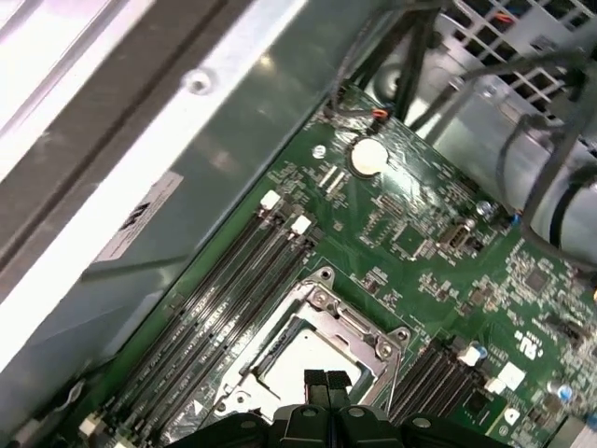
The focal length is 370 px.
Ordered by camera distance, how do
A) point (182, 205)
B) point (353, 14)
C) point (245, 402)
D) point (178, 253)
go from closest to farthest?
point (182, 205)
point (353, 14)
point (178, 253)
point (245, 402)

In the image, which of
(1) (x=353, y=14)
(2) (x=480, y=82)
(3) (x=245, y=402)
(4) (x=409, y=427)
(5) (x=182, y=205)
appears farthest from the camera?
(2) (x=480, y=82)

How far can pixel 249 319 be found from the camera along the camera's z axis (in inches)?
8.09

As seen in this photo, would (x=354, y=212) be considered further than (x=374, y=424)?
Yes

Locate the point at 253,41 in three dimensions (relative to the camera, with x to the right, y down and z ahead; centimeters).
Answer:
(-0.8, -3.1, 6.1)

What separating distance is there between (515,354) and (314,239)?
0.138 metres

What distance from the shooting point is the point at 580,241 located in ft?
0.757

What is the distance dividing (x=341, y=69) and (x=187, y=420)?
0.203m

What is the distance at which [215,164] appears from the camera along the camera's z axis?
12.5cm

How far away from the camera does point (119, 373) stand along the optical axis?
0.202 m

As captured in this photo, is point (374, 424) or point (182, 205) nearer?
point (374, 424)

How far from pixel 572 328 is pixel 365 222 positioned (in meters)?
0.131

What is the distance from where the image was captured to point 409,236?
0.213 meters

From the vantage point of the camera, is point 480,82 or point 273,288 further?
point 480,82

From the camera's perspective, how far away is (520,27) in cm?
18.5

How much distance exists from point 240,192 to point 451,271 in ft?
0.422

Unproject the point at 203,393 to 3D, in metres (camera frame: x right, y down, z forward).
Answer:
(-0.053, 0.092, 0.205)

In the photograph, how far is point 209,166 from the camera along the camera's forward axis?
0.121 meters

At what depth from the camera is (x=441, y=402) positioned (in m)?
0.207

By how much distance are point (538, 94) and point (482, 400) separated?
176mm

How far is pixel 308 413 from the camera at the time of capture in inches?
4.27

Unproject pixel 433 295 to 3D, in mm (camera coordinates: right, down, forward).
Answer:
(78, 38, 212)

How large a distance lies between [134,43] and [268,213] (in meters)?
0.144
